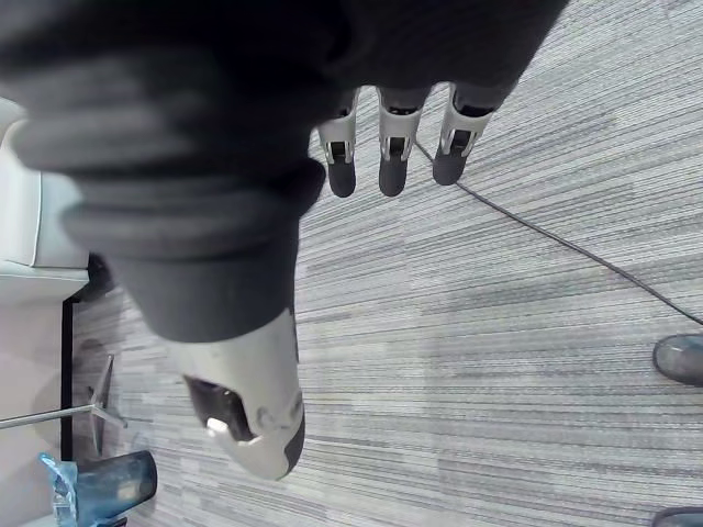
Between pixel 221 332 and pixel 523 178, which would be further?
pixel 523 178

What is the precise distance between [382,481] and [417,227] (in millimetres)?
534

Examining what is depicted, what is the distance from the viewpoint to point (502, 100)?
10.2cm

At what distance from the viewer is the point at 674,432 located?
0.451 metres

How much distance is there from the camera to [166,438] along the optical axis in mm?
1210

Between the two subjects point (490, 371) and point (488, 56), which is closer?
point (488, 56)

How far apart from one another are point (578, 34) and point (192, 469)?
146.4cm

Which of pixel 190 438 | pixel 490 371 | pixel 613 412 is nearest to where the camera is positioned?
pixel 613 412

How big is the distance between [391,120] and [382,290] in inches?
24.17

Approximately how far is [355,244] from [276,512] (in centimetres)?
71.9

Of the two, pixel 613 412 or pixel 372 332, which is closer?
pixel 613 412

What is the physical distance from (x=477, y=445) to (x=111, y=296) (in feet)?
5.472

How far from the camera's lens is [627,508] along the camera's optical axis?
1.543 feet

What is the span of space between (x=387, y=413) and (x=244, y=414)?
70.0 cm

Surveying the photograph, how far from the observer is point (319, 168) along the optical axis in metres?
0.066

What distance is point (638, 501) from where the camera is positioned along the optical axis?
46.4cm

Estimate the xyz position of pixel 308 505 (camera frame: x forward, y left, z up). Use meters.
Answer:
(0.798, 0.079, -0.554)

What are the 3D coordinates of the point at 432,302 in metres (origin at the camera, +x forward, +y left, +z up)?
(0.659, -0.181, -0.054)

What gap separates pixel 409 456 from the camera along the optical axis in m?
0.667

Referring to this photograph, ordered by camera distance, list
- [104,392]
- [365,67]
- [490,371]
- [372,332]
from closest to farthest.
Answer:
[365,67] < [490,371] < [372,332] < [104,392]

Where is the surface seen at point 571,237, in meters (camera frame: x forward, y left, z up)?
(0.527, -0.367, 0.060)

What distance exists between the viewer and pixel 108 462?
1153 mm

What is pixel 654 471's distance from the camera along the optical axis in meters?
0.459
